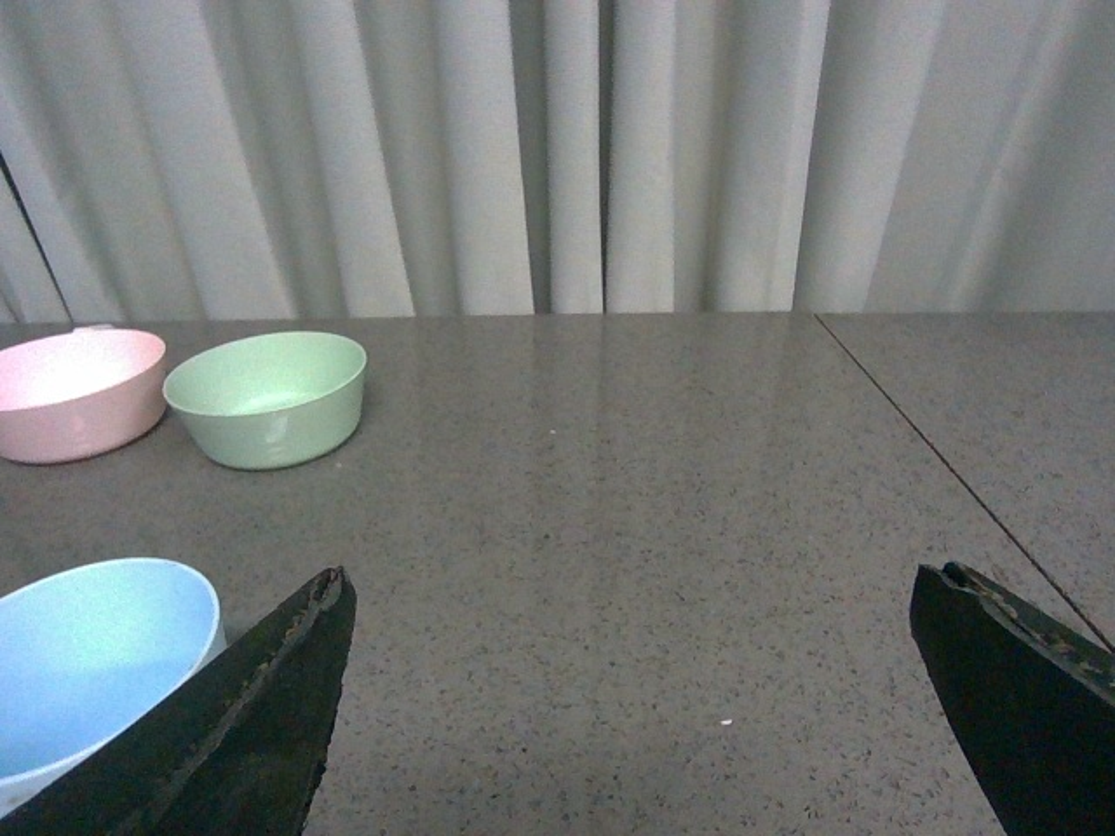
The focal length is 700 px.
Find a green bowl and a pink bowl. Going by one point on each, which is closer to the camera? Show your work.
Green bowl: pixel (304, 413), depth ≈ 39.0 cm
Pink bowl: pixel (79, 366), depth ≈ 47.8 cm
Comparison: 39.0 < 47.8
Closer: green bowl
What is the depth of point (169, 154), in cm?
56.3
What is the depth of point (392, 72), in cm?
55.2
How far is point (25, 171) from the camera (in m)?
0.569
